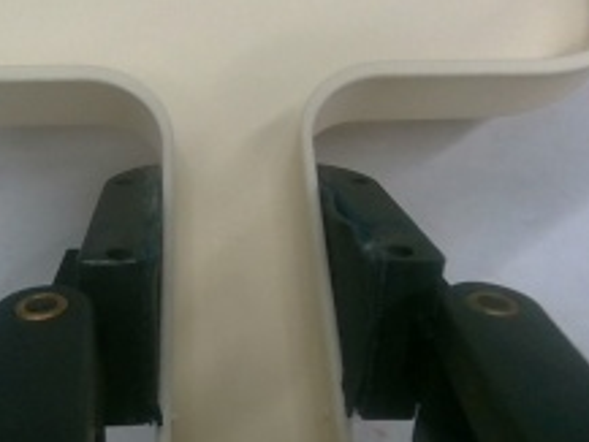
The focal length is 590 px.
Pixel 492,364 lies at roughly 6.1 centimeters from the camera.
From the viewpoint of this photo, pixel 305,153 is 9.9 centimeters away.
Of pixel 394,79 and pixel 378,280, the more distant from the viewpoint is pixel 394,79.
